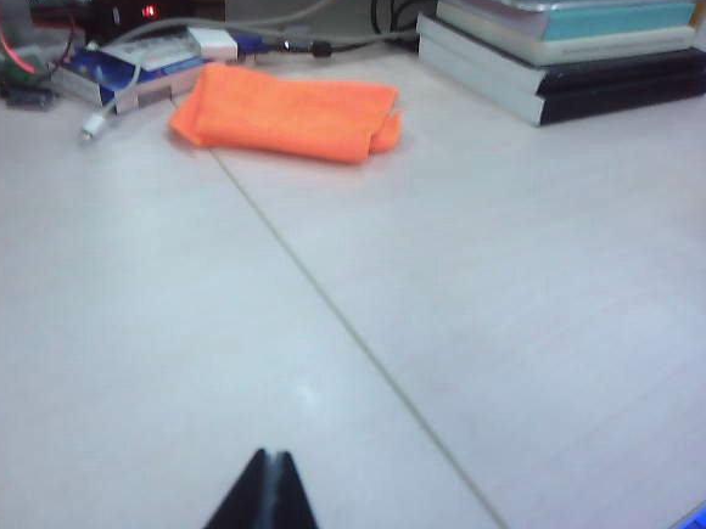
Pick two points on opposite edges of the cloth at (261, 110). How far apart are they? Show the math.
Actual size ≈ 19.7 cm
Edges: (182, 102), (399, 125)
Size in the image = √((399 - 182)² + (125 - 102)²) = 218 px
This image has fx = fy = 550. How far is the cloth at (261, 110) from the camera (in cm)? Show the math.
Distance = focal length × actual size / size in the image = 550 × 19.7 / 218 = 49.7 cm
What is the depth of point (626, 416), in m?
0.284
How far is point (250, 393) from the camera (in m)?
0.275
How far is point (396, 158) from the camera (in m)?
0.485
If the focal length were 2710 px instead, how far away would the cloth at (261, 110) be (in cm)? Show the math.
Distance = focal length × actual size / size in the image = 2710 × 19.7 / 218 = 244.9 cm
